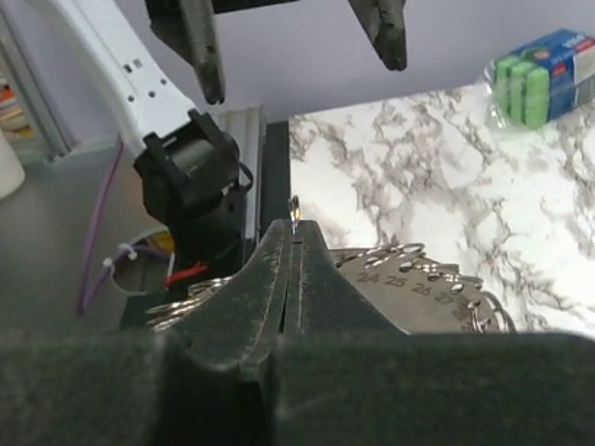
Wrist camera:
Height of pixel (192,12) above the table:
345 millimeters.
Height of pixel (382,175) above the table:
0 millimeters.
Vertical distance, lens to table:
390 millimeters.
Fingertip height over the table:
293 millimeters.
